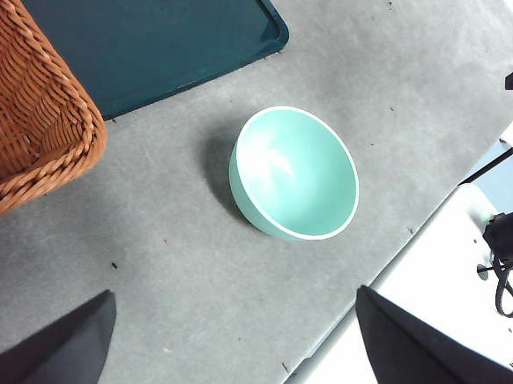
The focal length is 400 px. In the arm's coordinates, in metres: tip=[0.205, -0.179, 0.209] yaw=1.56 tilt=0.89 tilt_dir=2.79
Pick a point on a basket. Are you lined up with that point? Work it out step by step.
Basket: pixel (11, 123)
Going straight down, the gripper lands at: (135, 357)
Error right in the image ≈ -0.110 m
Error up in the image ≈ 0.153 m
Image right, in the arm's axes = (cos(yaw), sin(yaw)) = (cos(1.56), sin(1.56)) = (0.011, 1.000)
Image up, in the arm's axes = (-sin(yaw), cos(yaw)) = (-1.000, 0.011)
Move = error right × image right + error up × image up = -0.110 × (0.011, 1.000) + 0.153 × (-1.000, 0.011) = (-0.154, -0.108) m
Goal = tip + move = (0.205, -0.179) + (-0.154, -0.108) = (0.051, -0.287) m
Length of the move = √((-0.154)² + (-0.108)²) = 0.188 m
Lined up (within 0.02 m)? 0.188 ≥ 0.02, so no
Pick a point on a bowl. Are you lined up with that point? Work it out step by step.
Bowl: pixel (297, 172)
Going straight down, the gripper lands at: (135, 357)
Error right in the image ≈ 0.136 m
Error up in the image ≈ 0.175 m
Image right, in the arm's axes = (cos(yaw), sin(yaw)) = (cos(1.56), sin(1.56)) = (0.011, 1.000)
Image up, in the arm's axes = (-sin(yaw), cos(yaw)) = (-1.000, 0.011)
Move = error right × image right + error up × image up = 0.136 × (0.011, 1.000) + 0.175 × (-1.000, 0.011) = (-0.174, 0.138) m
Goal = tip + move = (0.205, -0.179) + (-0.174, 0.138) = (0.031, -0.041) m
Length of the move = √((-0.174)² + 0.138²) = 0.222 m
Lined up (within 0.02 m)? 0.222 ≥ 0.02, so no
